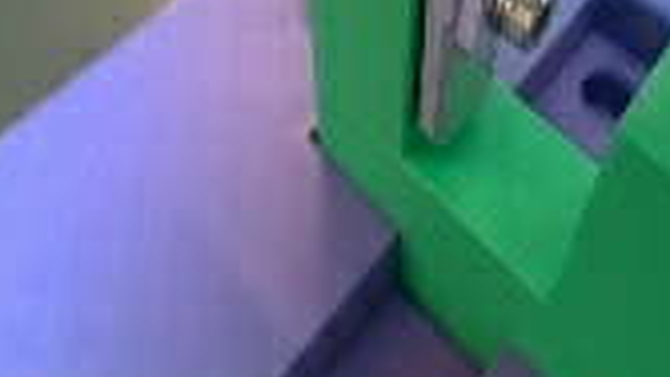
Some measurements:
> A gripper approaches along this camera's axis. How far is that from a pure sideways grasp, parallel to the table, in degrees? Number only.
54
